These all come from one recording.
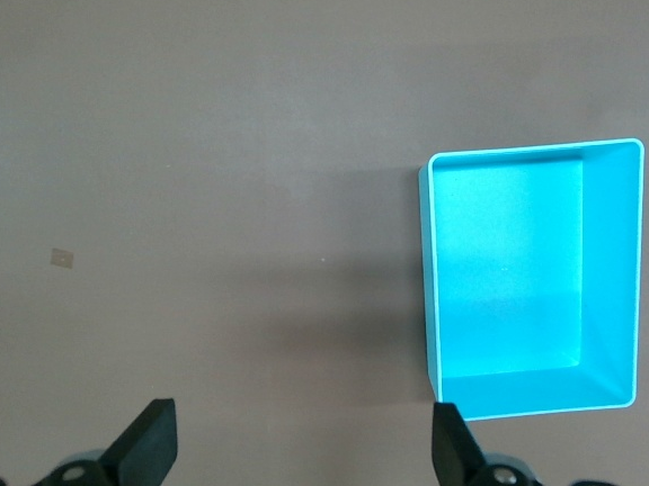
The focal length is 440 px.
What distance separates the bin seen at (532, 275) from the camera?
23in, roughly.
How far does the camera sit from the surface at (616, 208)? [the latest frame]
I'd estimate 20in.
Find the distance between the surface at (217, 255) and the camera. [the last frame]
Depth: 23in.
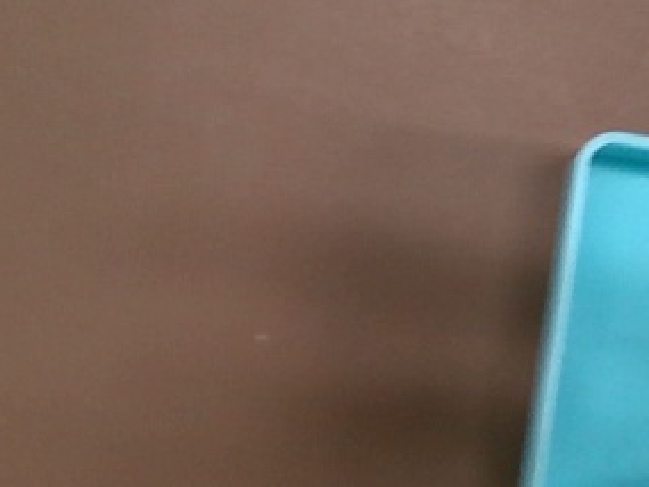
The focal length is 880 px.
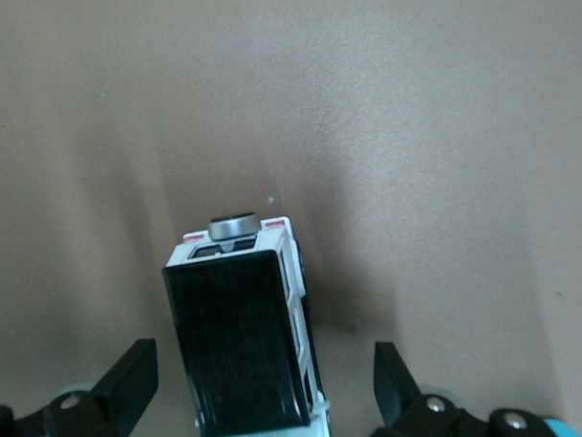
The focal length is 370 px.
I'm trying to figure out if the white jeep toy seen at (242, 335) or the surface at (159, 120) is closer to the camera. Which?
The white jeep toy seen at (242, 335) is closer to the camera.
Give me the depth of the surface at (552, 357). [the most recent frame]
About 7in from the camera.
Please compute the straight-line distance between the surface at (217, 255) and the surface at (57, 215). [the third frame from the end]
Somewhere around 9in.
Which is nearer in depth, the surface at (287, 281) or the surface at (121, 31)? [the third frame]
The surface at (287, 281) sits closer.
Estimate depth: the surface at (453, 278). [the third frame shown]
Close to 7in.
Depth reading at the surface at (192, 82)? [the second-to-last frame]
Estimated at 18in.
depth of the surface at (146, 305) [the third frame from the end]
About 24in from the camera.
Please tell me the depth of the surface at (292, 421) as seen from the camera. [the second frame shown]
18in.
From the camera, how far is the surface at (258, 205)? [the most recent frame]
Its depth is about 7in.
